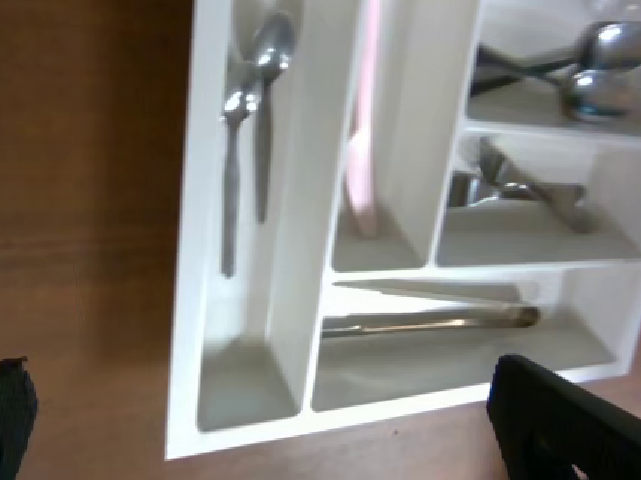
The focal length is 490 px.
Input: how much sideways and how much vertical for the gripper to target the shiny steel spoon at pixel (272, 45)
Round it.
Output: 0 centimeters right, 4 centimeters up
Input: How far must the end effector move forward until its tips are level with the shiny steel spoon at pixel (272, 45)? Round it.
Output: 23 centimeters
Input: Still short of the white tray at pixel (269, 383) after the jaws advance 10 centimeters straight ahead?
Output: yes
